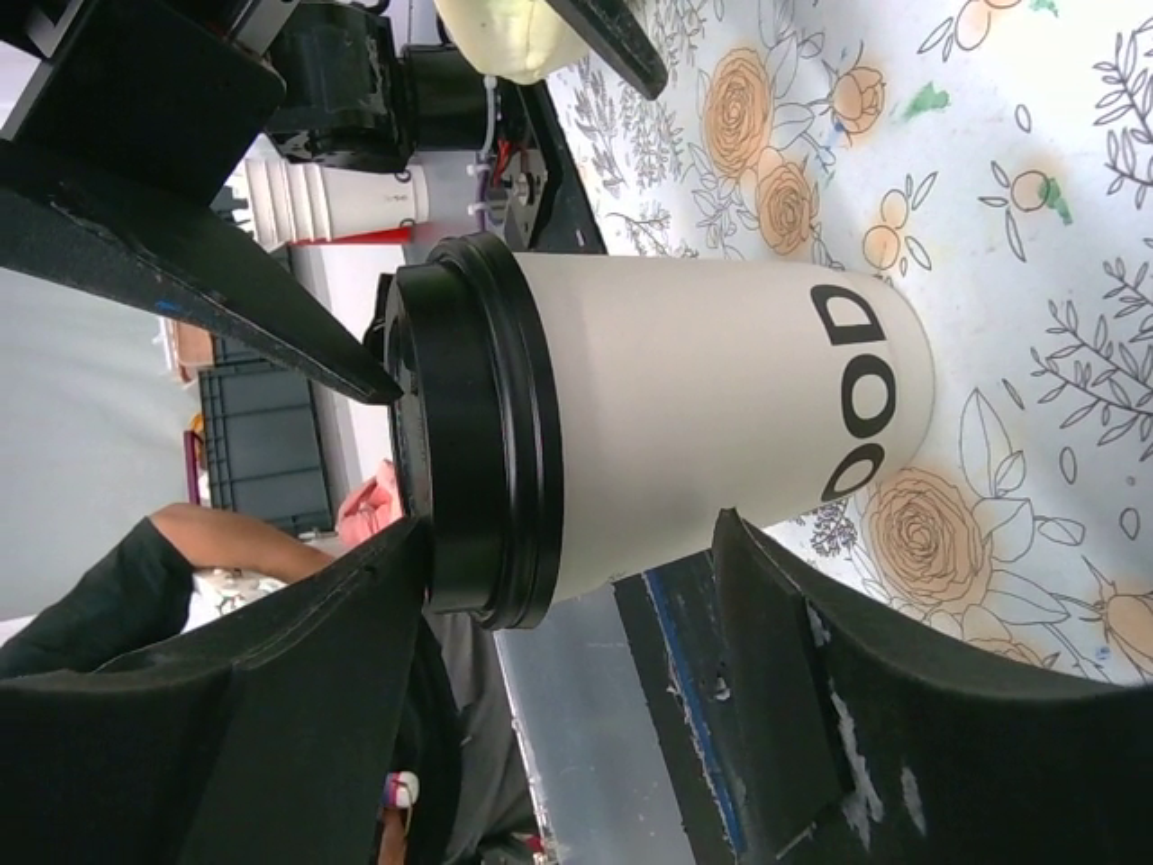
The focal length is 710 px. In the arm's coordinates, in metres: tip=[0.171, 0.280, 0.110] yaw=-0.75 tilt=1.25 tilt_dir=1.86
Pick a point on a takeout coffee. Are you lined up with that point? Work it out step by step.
Takeout coffee: at (599, 400)
Where the gripper would land if lowered vertically: (811, 486)
Gap right in the picture ≈ 0.007 m, after correcting for the viewing angle (in raw pixels, the point is left of the landing spot)
Gap up in the picture ≈ 0.030 m
Picture right, in the arm's axes = (cos(yaw), sin(yaw)) = (cos(-0.75), sin(-0.75)) = (0.732, -0.682)
Picture up, in the arm's axes = (-sin(yaw), cos(yaw)) = (0.682, 0.732)
Move = gap right * picture right + gap up * picture up = 0.007 * (0.732, -0.682) + 0.030 * (0.682, 0.732) = (0.026, 0.017) m
Target = tip + move = (0.171, 0.280) + (0.026, 0.017) = (0.197, 0.297) m
Distance to move = sqrt(0.026^2 + 0.017^2) = 0.031 m
Lined up (within 0.02 m)? 0.031 >= 0.02, so no
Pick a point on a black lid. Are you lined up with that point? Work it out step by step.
Black lid: at (465, 350)
Where the gripper would land if lowered vertically: (811, 486)
Gap right in the picture ≈ -0.001 m
Gap up in the picture ≈ 0.040 m
Picture right, in the arm's axes = (cos(yaw), sin(yaw)) = (cos(-0.75), sin(-0.75)) = (0.732, -0.682)
Picture up, in the arm's axes = (-sin(yaw), cos(yaw)) = (0.682, 0.732)
Move = gap right * picture right + gap up * picture up = -0.001 * (0.732, -0.682) + 0.040 * (0.682, 0.732) = (0.027, 0.030) m
Target = tip + move = (0.171, 0.280) + (0.027, 0.030) = (0.198, 0.310) m
Distance to move = sqrt(0.027^2 + 0.030^2) = 0.040 m
Lined up (within 0.02 m)? 0.040 >= 0.02, so no
